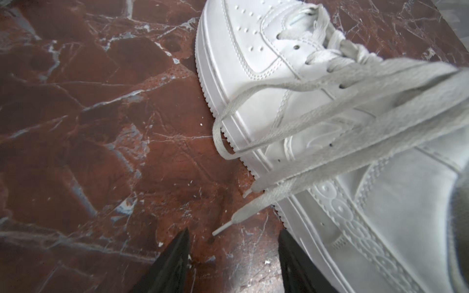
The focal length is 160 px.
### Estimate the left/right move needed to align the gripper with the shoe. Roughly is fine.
2 inches to the right

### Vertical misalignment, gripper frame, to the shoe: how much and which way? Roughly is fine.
2 inches up

